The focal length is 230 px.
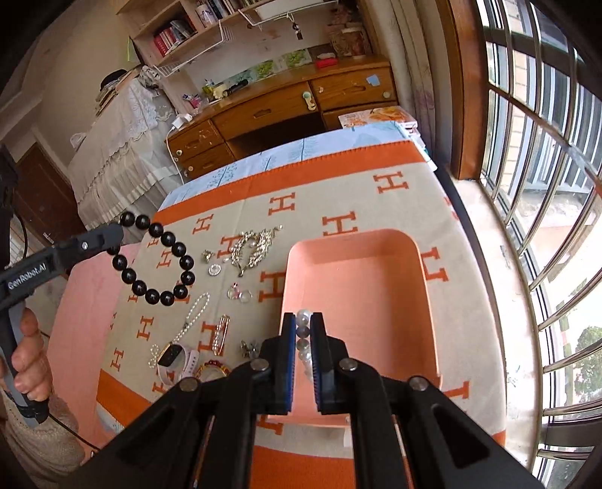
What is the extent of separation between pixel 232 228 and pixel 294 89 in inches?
29.88

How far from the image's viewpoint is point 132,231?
1460 millimetres

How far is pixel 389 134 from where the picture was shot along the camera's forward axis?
0.387m

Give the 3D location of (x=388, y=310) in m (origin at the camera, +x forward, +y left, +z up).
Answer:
(0.212, -0.086, -0.051)

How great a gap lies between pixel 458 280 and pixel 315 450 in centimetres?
22.0

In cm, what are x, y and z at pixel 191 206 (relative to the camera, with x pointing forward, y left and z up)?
(48.7, 25.8, 12.3)

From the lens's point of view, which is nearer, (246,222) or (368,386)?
(368,386)

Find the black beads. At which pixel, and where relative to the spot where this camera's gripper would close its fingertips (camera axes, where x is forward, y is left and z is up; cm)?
(158,259), offset (29.1, 30.4, 3.6)

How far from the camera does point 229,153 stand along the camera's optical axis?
3.479 ft

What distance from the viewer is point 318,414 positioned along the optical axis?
0.177 meters

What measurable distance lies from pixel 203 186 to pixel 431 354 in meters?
0.578

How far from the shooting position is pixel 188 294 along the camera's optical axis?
1.073 feet

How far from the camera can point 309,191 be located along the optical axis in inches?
14.13

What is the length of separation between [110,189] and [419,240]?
1822mm

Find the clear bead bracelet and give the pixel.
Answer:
(303,331)

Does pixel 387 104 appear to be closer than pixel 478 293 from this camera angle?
No

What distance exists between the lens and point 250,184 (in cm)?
43.9

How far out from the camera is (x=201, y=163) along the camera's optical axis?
110.9 cm
